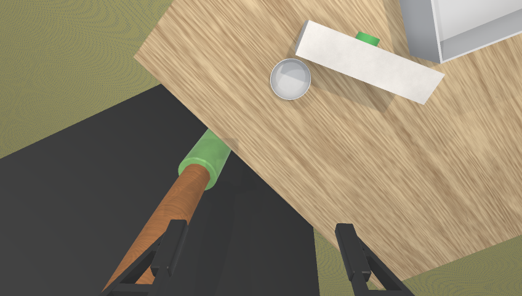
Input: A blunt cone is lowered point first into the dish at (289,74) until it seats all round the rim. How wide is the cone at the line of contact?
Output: approx. 6.9 cm
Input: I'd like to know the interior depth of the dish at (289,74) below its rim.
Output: approx. 2.0 cm
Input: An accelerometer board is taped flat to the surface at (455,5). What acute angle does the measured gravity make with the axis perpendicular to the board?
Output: approx. 0°
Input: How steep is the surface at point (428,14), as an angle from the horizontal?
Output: approx. 90°
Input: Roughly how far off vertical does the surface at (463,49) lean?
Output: approx. 1°
